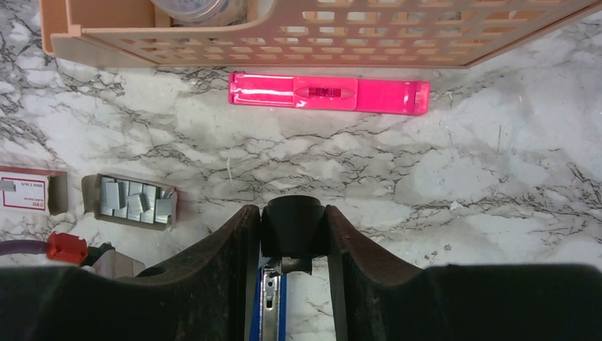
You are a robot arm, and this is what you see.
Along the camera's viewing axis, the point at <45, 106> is 10.8 inches out.
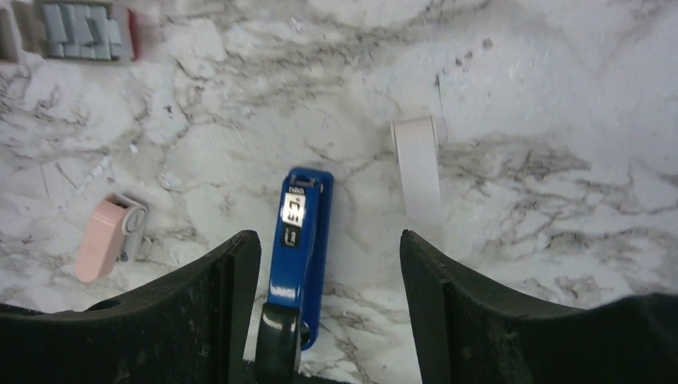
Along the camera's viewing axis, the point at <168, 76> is 9.9 inches out.
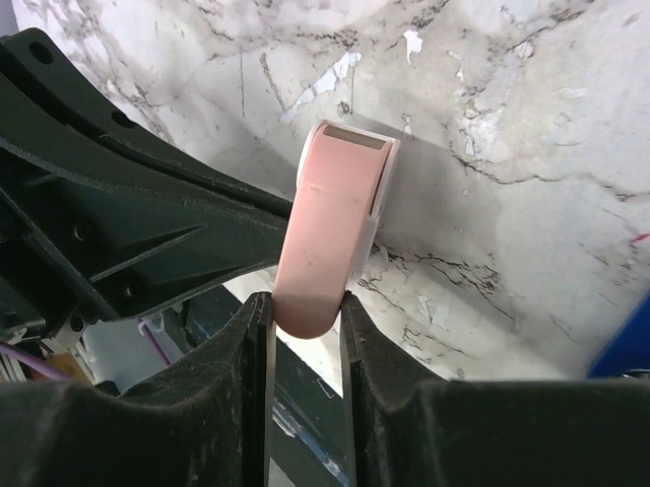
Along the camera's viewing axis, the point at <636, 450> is 1.2 inches out.
